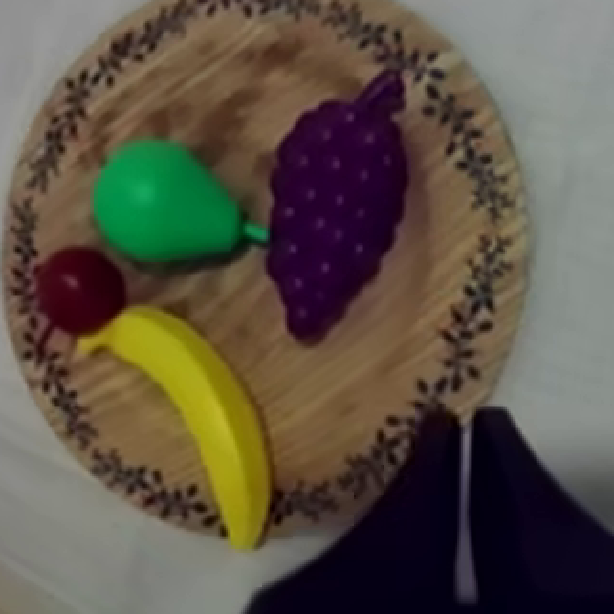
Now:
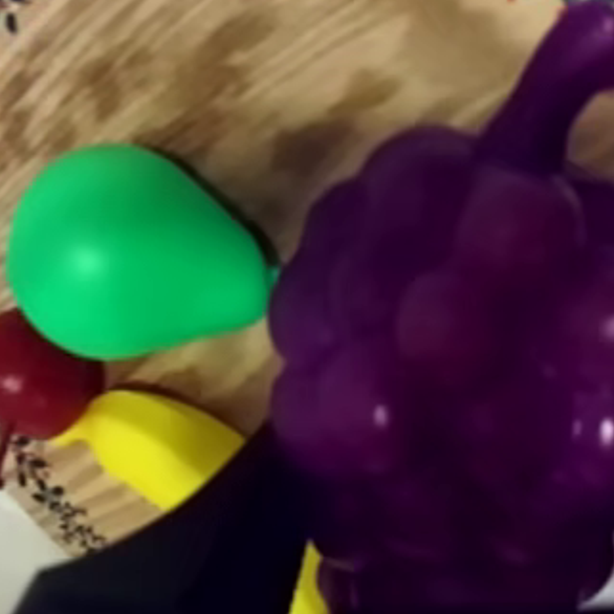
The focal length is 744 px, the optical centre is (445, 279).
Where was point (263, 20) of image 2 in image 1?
[257, 92]
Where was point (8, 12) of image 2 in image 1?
[109, 74]
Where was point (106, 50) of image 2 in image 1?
[164, 103]
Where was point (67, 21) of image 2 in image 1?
[144, 84]
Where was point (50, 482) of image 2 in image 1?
[68, 387]
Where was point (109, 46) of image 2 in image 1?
[167, 101]
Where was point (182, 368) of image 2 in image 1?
[178, 299]
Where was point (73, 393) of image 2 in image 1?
[107, 297]
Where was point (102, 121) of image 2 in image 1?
[155, 144]
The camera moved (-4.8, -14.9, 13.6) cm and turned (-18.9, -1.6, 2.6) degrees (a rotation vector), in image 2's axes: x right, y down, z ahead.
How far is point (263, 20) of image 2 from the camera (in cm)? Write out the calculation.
In image 1: (257, 92)
Lens distortion: too large to triangulate
Estimated depth ≈ 22.2 cm
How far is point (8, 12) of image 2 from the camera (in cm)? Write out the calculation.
In image 1: (109, 74)
Lens distortion: too large to triangulate
Estimated depth ≈ 22.4 cm
